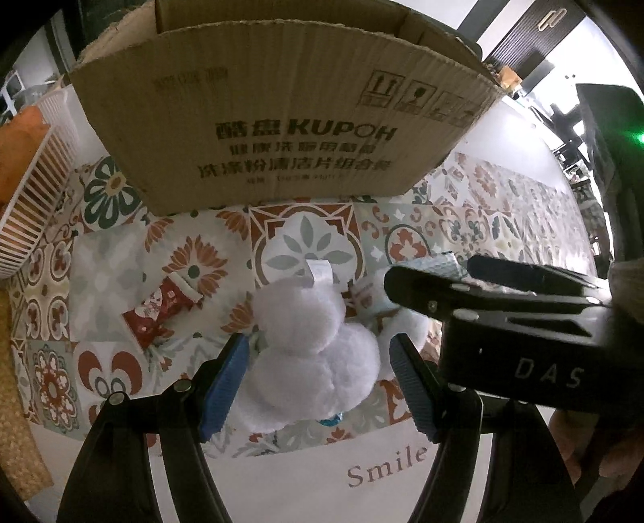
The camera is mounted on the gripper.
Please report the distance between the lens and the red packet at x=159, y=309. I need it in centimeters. About 14.4 cm from the camera.
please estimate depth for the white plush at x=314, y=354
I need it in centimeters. Its depth is about 12.4 cm.
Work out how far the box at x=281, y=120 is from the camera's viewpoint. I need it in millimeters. 108 mm from the camera.
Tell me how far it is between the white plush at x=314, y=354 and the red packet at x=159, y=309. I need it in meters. Around 0.111 m.
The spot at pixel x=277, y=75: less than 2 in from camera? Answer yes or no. No.
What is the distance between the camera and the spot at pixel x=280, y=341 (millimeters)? 125 mm.
